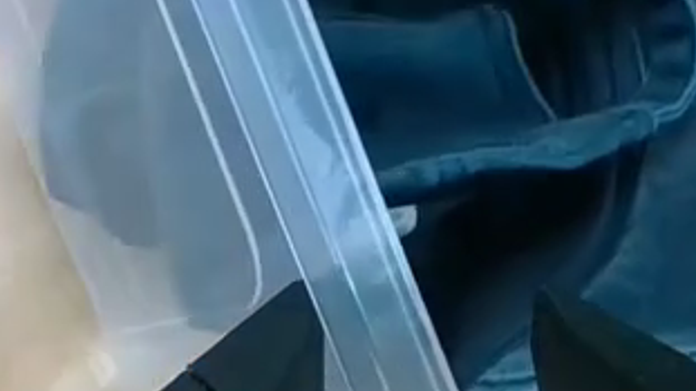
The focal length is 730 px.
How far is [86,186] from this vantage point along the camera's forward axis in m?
0.209

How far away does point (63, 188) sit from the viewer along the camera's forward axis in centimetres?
21.8

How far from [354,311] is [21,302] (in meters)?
0.149

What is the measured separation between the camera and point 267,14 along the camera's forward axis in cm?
10.4

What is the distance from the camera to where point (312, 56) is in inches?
4.11

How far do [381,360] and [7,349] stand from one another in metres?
0.151

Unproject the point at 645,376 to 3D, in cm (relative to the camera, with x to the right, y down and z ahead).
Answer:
(3.1, 1.9, 7.5)

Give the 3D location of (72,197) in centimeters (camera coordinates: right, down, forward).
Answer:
(-8.1, 0.1, 21.6)

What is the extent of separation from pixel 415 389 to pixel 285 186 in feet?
0.117

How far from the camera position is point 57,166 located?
215 millimetres

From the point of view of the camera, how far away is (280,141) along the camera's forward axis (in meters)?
0.106

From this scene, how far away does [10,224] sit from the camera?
0.219 metres

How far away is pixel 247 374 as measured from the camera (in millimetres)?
76

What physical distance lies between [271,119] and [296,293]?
0.026 m

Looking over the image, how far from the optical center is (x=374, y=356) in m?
0.107

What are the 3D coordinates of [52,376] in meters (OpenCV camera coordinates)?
(-0.088, 0.054, 0.220)
